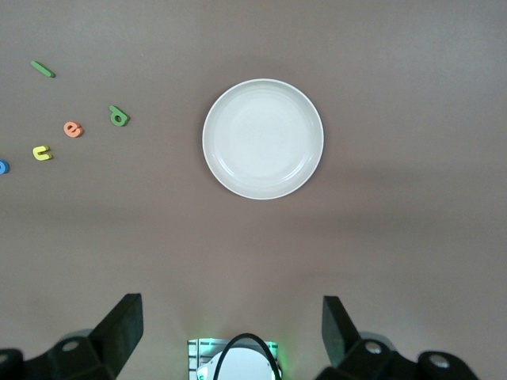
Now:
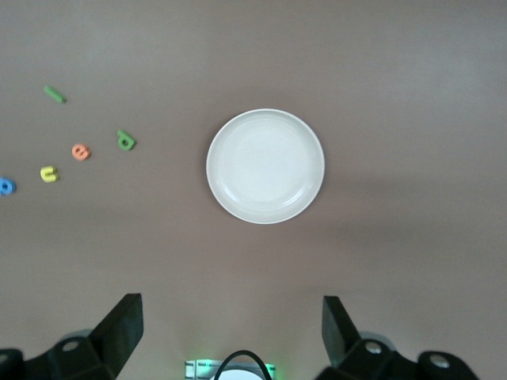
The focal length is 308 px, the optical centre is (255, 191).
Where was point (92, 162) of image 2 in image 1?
[85, 140]
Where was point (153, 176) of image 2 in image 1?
[148, 152]
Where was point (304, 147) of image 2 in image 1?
[303, 119]
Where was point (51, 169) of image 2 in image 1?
[43, 149]
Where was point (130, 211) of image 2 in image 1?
[126, 190]
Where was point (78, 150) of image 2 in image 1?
[70, 127]
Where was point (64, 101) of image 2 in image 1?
[53, 77]
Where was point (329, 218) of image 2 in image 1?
[330, 192]
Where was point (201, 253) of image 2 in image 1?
[200, 231]
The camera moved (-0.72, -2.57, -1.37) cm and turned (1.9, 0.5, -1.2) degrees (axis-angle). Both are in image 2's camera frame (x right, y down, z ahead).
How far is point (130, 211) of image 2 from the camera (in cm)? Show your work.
Same point in image 1: (126, 190)
Lens distortion: small
With the camera's turn undone = (126, 190) rotated by (-1.9, -0.5, 1.2) degrees = (123, 197)
Parallax in y = 197 − 211 = -14 px
Pixels from centre = 197 − 191 = 6 px
Depth = (focal length × move down − pixels from centre × move ahead) ÷ parallax = (308 × (-2.57) − 6 × (-1.37)) ÷ (-14) = (-791.56 − (-8.22)) ÷ (-14) = -783.34 ÷ (-14) = 56.0 cm
